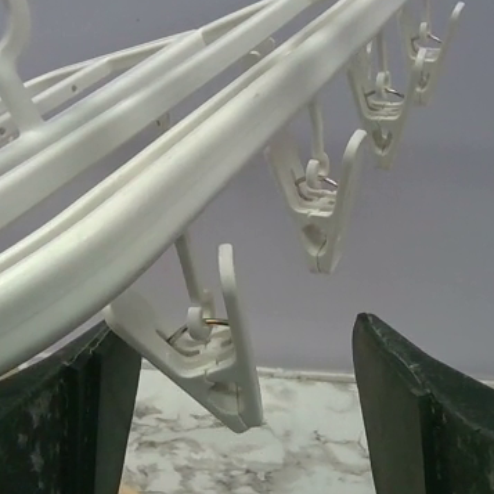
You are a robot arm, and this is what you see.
### how far to the white clip at (206, 356) from the fingertips
In cm, please.
1.8 centimetres

